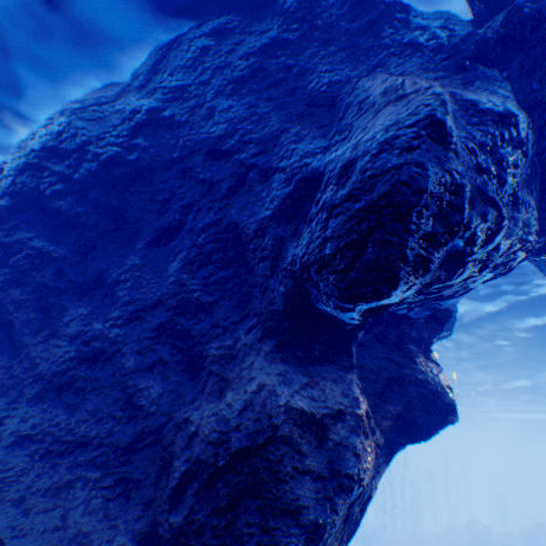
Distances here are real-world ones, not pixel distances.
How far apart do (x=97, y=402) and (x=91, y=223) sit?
2.51m

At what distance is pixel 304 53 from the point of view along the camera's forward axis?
17.7 feet

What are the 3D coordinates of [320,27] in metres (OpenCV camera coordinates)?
(0.70, -3.51, 5.41)

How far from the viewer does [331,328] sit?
13.7 feet

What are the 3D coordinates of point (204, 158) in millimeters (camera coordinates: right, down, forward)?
(-933, -1598, 5365)

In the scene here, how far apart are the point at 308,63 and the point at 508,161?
3.03m

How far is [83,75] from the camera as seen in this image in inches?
287

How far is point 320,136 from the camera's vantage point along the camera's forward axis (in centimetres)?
474

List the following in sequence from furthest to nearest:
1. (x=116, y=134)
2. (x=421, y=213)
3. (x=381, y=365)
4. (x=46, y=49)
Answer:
(x=46, y=49), (x=116, y=134), (x=381, y=365), (x=421, y=213)

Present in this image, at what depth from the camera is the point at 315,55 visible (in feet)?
17.5

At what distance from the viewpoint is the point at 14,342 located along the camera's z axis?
5296 millimetres

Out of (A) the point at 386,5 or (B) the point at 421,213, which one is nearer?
(B) the point at 421,213

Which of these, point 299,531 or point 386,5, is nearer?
point 299,531

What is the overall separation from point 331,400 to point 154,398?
6.83 ft

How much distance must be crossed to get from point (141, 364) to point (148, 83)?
14.0 feet

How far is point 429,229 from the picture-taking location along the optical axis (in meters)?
3.15

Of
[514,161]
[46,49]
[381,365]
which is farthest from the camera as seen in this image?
[46,49]

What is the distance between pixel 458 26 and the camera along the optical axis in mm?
5029

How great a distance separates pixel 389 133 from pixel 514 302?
13.2 meters

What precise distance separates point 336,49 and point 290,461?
5245 mm

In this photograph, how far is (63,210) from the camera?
18.8 ft

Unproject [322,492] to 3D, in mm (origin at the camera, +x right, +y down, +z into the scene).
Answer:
(460, 1979, 3388)

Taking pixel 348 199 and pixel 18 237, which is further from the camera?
pixel 18 237
